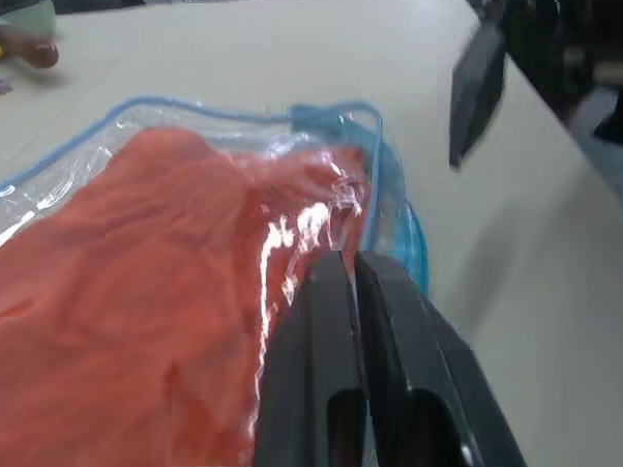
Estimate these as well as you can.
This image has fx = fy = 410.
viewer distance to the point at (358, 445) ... 6.3cm
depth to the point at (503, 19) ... 15.8cm
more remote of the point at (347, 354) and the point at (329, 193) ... The point at (329, 193)
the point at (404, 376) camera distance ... 6.0cm
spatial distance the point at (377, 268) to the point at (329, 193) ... 8.5cm
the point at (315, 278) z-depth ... 8.1cm
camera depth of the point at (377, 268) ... 8.2cm
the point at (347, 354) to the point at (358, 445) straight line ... 1.4cm
